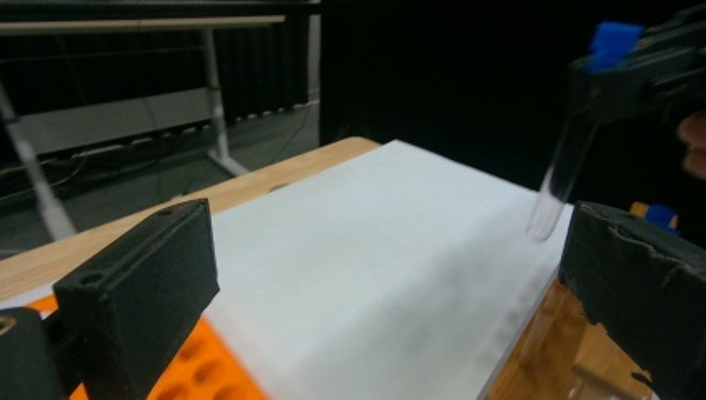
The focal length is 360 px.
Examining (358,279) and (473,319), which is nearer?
(473,319)

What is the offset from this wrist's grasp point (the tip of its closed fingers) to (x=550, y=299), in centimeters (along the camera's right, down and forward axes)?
(13.1, 6.3, 14.4)

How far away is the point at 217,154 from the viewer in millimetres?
1899

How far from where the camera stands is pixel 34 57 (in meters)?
1.428

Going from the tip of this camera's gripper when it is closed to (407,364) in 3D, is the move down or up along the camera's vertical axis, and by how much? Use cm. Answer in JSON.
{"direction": "down", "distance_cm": 12.2}

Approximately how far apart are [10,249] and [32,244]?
0.060 meters

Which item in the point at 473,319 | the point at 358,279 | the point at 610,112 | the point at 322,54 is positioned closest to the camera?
the point at 610,112

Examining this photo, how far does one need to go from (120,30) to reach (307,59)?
1711mm

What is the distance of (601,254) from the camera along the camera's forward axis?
7.6cm

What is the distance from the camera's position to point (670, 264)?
61mm

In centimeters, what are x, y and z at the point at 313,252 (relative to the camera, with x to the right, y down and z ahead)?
(-4.3, 5.6, 39.4)

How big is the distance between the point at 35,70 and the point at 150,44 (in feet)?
1.586

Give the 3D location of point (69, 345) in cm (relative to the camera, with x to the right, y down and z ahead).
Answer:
(-4.3, 2.2, 5.5)

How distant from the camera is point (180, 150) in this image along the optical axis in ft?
6.639

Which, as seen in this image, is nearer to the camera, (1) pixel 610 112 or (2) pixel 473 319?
(1) pixel 610 112

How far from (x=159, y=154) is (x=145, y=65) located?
1.496 feet

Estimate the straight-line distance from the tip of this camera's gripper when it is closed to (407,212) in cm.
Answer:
36.4

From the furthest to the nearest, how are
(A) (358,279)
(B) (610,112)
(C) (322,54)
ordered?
(C) (322,54), (A) (358,279), (B) (610,112)

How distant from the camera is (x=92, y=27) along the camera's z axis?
0.971 m

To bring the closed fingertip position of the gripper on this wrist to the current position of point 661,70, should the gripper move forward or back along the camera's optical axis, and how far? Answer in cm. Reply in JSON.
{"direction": "forward", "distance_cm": 4.4}

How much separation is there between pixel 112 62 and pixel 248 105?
2.855 feet

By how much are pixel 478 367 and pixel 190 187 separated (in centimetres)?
168.0

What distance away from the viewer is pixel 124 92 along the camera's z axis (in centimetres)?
174.4

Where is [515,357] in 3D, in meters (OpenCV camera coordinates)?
(0.125, 0.121, 0.279)

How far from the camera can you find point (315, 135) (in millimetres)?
2329

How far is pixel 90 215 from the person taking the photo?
1.479m
